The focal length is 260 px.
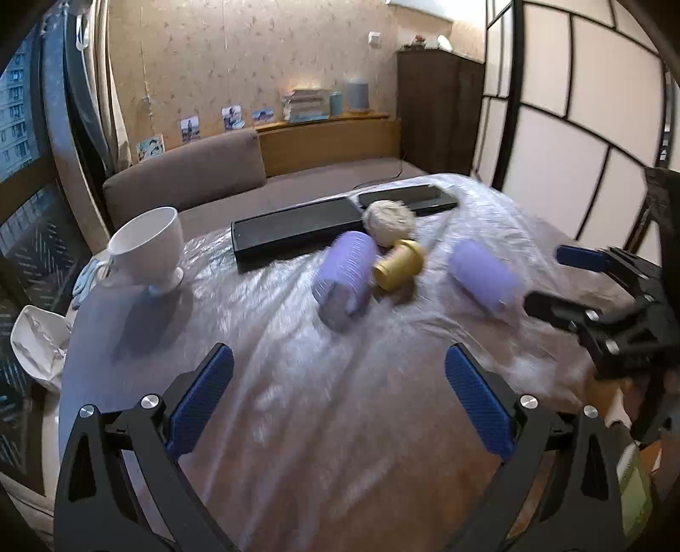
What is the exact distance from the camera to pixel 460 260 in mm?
222

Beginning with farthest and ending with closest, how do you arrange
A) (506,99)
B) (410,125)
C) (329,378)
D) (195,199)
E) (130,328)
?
(410,125)
(195,199)
(506,99)
(130,328)
(329,378)

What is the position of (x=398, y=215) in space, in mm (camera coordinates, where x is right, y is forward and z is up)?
(67, 277, 68)

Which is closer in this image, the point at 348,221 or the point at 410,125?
the point at 348,221

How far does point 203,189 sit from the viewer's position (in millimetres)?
1203

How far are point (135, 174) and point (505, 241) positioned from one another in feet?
5.022

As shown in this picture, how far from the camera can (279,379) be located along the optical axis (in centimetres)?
17.0

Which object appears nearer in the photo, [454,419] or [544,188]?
[454,419]

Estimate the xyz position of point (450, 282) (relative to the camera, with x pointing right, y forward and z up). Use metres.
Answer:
(0.110, 0.236, -0.005)

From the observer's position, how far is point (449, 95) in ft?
4.319

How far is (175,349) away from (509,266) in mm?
348

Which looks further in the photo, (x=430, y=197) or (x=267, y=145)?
(x=267, y=145)

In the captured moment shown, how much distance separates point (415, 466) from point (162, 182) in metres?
1.482

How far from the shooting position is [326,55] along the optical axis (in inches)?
49.80

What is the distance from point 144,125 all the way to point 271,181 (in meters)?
0.929

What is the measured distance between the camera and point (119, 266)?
0.183 m

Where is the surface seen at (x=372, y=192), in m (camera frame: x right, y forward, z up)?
(0.052, 0.373, 0.126)

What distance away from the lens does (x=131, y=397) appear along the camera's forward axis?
0.480 feet

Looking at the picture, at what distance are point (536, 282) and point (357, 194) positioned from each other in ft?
0.929

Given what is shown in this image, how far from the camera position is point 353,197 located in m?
0.379

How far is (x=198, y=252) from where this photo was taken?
11.41 inches

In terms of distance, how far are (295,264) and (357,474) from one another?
7.90 inches

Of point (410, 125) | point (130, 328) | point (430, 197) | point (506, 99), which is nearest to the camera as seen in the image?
point (130, 328)
